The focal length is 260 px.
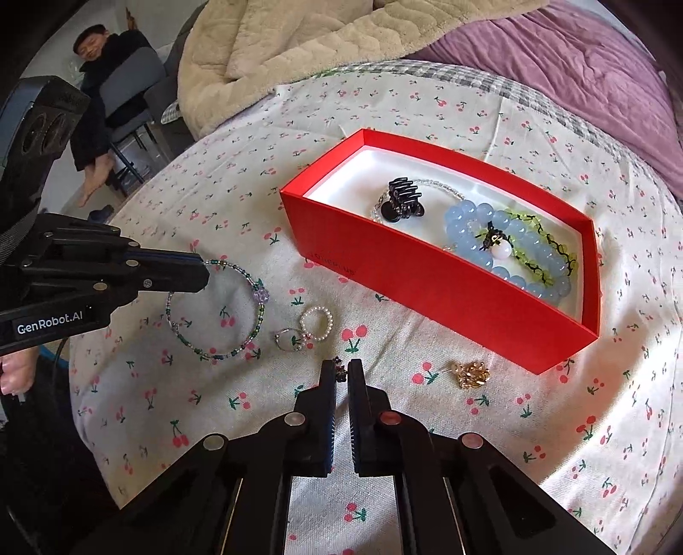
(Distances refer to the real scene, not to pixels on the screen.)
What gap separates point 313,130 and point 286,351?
266mm

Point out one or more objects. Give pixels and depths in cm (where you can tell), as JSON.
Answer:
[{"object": "person", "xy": [103, 64]}, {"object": "beige blanket", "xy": [299, 56]}, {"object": "green-and-purple beaded bracelet", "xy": [222, 312]}, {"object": "blue bead bracelet", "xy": [483, 239]}, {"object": "gold earring", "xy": [470, 375], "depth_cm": 12.9}, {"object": "silver ring", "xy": [290, 340]}]

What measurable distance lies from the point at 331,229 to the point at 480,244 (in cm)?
7.9

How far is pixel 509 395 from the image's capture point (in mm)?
118

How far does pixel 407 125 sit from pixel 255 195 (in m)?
0.185

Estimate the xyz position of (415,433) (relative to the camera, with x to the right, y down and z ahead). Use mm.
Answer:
(22, 40, 70)

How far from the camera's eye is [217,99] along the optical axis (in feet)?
1.421

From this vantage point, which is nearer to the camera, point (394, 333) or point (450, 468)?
point (450, 468)

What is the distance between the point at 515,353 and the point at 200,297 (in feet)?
0.683

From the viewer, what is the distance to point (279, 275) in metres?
0.172

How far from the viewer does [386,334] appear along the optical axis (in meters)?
0.145

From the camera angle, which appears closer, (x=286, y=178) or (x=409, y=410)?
(x=409, y=410)

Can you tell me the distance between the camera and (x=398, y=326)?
147 millimetres

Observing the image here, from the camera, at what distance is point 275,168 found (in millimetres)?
237

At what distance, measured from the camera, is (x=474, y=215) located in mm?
132

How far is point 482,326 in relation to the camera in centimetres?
12.2

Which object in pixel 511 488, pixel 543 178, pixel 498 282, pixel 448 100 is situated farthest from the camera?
pixel 448 100

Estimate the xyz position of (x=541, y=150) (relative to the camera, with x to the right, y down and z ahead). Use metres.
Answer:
(0.244, -0.185, 0.214)
